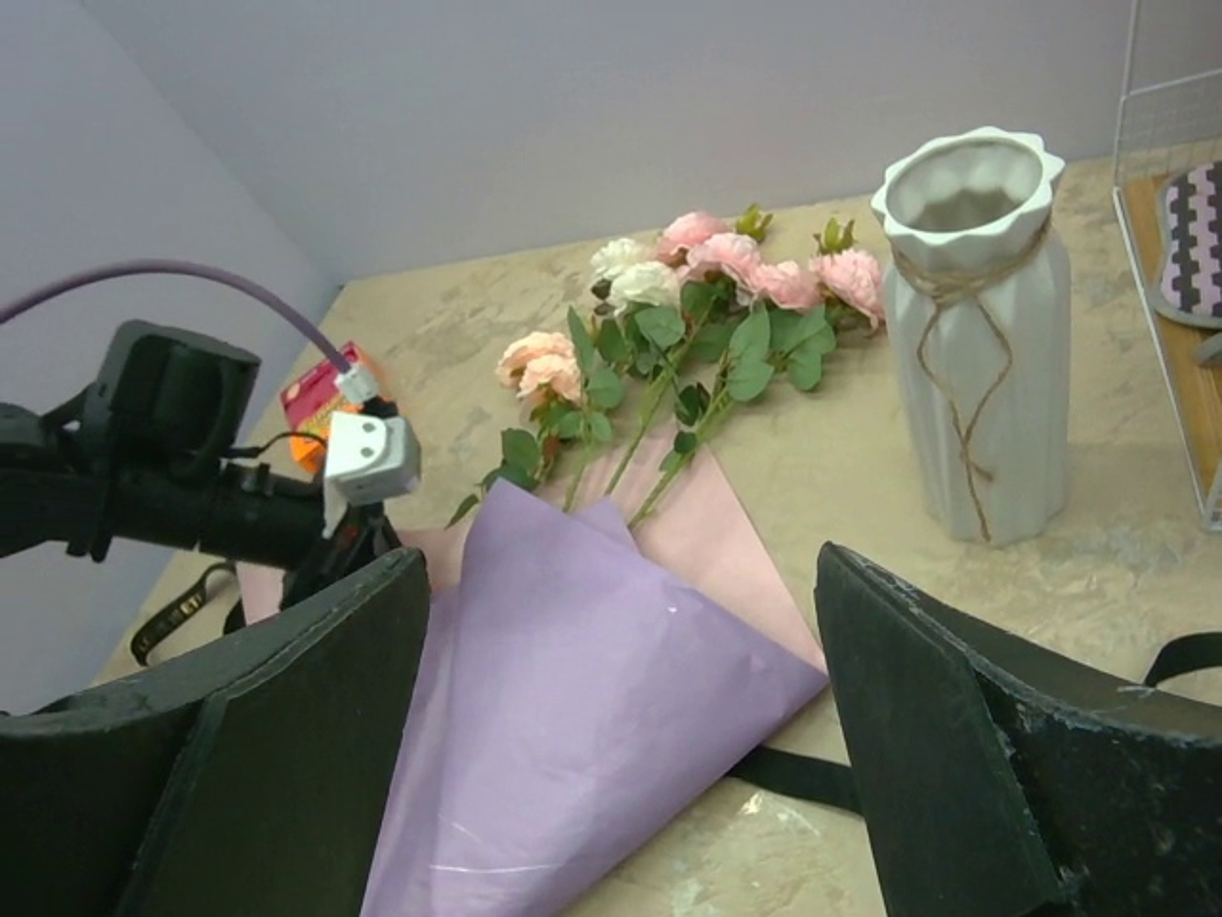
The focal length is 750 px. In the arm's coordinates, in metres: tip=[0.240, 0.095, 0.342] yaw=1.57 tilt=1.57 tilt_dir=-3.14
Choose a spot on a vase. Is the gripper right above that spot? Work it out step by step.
Vase: at (978, 276)
Going straight down, the gripper lands at: (895, 882)
Error right in the image: about 0.107 m
Error up in the image: about 0.173 m
Image right, in the arm's axes = (cos(yaw), sin(yaw)) = (cos(1.57), sin(1.57)) = (0.001, 1.000)
Image up, in the arm's axes = (-sin(yaw), cos(yaw)) = (-1.000, 0.001)
Move = error right * image right + error up * image up = 0.107 * (0.001, 1.000) + 0.173 * (-1.000, 0.001) = (-0.173, 0.107) m
Goal = tip + move = (0.240, 0.095) + (-0.173, 0.107) = (0.067, 0.202) m
Distance to move = sqrt((-0.173)^2 + 0.107^2) = 0.203 m
Lined up (within 0.02 m)? 0.203 >= 0.02, so no
